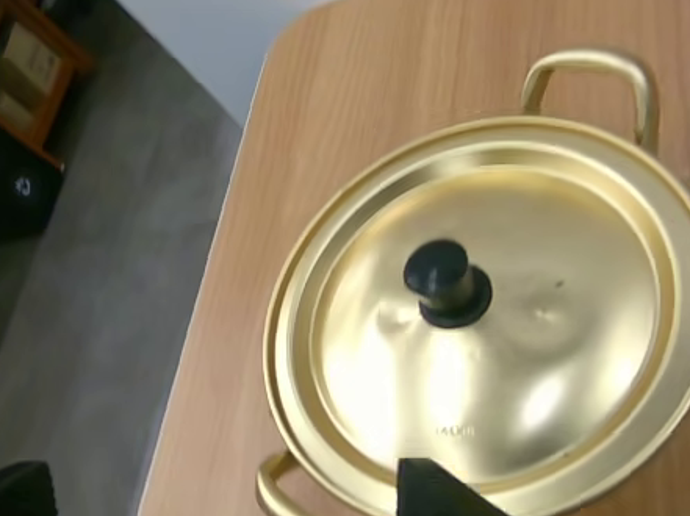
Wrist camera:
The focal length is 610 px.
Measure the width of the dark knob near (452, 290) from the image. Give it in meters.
0.022 meters
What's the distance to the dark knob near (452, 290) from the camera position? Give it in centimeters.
20.7 centimeters
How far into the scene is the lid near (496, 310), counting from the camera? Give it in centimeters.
22.0 centimeters
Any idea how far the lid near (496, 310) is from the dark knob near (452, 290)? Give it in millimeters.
24 millimeters
